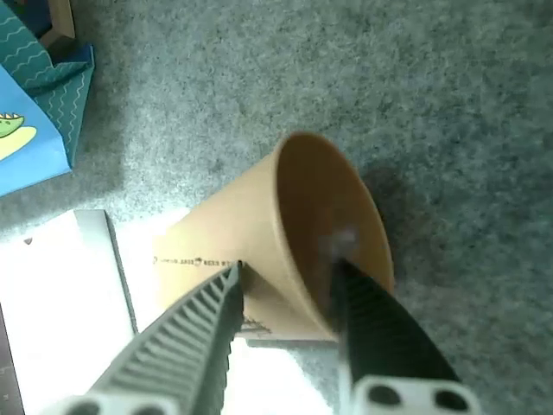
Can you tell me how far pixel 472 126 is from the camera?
14.6 cm

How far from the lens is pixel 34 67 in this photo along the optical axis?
0.713 feet

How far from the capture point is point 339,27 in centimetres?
17.0

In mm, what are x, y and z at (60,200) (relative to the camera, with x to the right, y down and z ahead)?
(-147, -6, 268)

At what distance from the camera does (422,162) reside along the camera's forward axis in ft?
0.510

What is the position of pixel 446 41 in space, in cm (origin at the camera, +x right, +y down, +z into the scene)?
(6.5, -6.4, 15.0)

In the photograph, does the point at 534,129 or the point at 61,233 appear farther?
the point at 61,233

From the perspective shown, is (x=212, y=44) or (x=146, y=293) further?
(x=146, y=293)

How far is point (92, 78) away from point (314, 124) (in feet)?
0.512

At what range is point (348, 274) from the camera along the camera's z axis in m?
0.124

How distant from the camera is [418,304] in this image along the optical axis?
158mm

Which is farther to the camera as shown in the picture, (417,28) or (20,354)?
(20,354)

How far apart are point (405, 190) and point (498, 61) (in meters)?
0.056

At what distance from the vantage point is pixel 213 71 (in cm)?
20.3

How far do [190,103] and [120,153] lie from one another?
0.197 feet

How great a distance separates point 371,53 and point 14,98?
0.607ft

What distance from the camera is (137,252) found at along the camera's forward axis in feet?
0.768

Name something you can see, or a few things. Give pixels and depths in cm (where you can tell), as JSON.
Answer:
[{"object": "white sheet", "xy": [51, 328], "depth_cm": 25.4}, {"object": "smooth tan paper cup", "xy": [251, 233]}]
